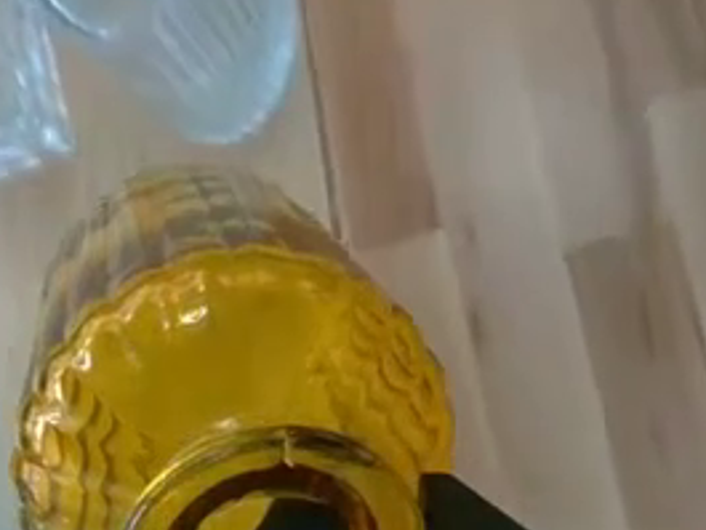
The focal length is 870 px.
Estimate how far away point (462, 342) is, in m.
0.35
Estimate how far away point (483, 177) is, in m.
0.36
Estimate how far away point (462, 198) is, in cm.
35.8
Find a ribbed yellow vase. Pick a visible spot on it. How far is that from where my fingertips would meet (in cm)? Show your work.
Where the fingertips would meet: at (391, 515), depth ≈ 11.0 cm
Ribbed yellow vase: at (238, 387), depth ≈ 10.4 cm
Forward = object depth - fingertip depth = 10.4 - 11.0 = -0.6 cm
Right of the fingertips ≈ -1.9 cm
Down from the fingertips ≈ -1.6 cm
Distance = sqrt(forward^2 + right^2 + down^2) = sqrt((-0.6)^2 + (-1.9)^2 + (-1.6)^2) = 2.6 cm
